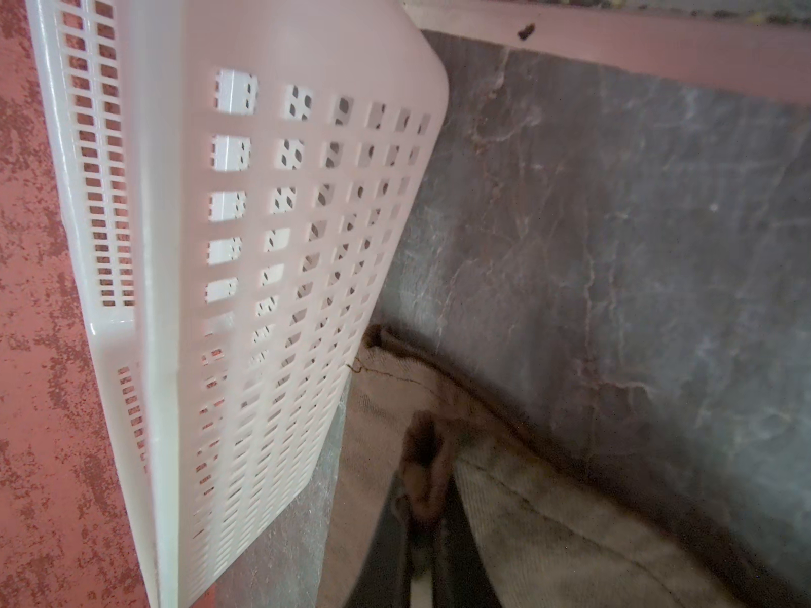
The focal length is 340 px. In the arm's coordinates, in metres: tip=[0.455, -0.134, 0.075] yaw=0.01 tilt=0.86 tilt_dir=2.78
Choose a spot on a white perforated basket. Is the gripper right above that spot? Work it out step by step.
White perforated basket: at (274, 110)
Where the gripper would land: (519, 413)
Error right in the picture ≈ -0.013 m
Error up in the picture ≈ 0.089 m
Picture right, in the arm's axes = (cos(yaw), sin(yaw)) = (cos(0.01), sin(0.01)) = (1.000, 0.010)
Picture up, in the arm's axes = (-sin(yaw), cos(yaw)) = (-0.010, 1.000)
Move = error right · picture right + error up · picture up = -0.013 · (1.000, 0.010) + 0.089 · (-0.010, 1.000) = (-0.014, 0.089) m
Goal = tip + move = (0.455, -0.134) + (-0.014, 0.089) = (0.441, -0.045) m
Length of the move = √((-0.014)² + 0.089²) = 0.090 m
Lined up (within 0.02 m)? 0.090 ≥ 0.02, so no
